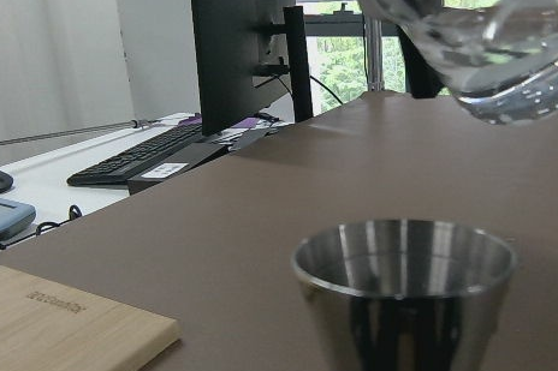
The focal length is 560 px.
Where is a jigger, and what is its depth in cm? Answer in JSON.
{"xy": [399, 325], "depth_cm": 10.4}
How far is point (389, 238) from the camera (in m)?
0.137
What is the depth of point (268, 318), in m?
0.474
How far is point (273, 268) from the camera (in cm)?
55.9
